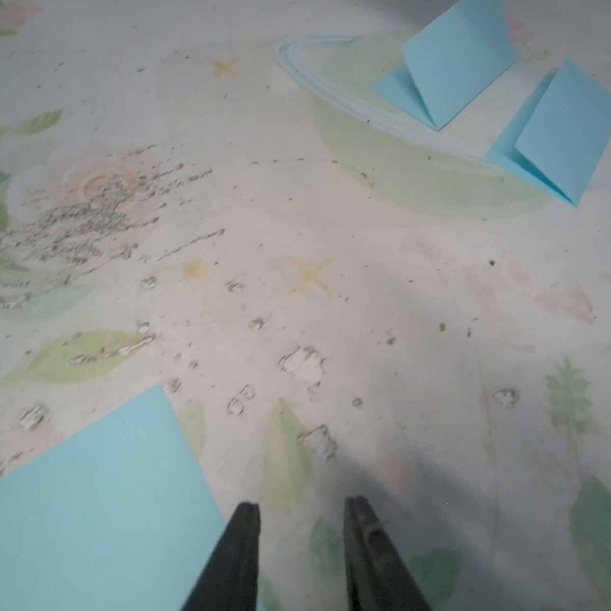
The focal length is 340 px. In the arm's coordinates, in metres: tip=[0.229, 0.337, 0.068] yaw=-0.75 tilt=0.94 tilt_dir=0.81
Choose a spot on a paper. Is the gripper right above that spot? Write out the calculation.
Paper: pixel (457, 56)
Going straight down, the gripper lands at: (293, 511)
Error right in the picture ≈ 0.116 m
Error up in the picture ≈ 0.273 m
Picture right, in the arm's axes = (cos(yaw), sin(yaw)) = (cos(-0.75), sin(-0.75)) = (0.732, -0.682)
Picture up, in the arm's axes = (-sin(yaw), cos(yaw)) = (0.682, 0.732)
Move = error right × picture right + error up × picture up = 0.116 × (0.732, -0.682) + 0.273 × (0.682, 0.732) = (0.271, 0.121) m
Target = tip + move = (0.229, 0.337) + (0.271, 0.121) = (0.500, 0.458) m
Length of the move = √(0.271² + 0.121²) = 0.297 m
Lined up (within 0.02 m)? 0.297 ≥ 0.02, so no
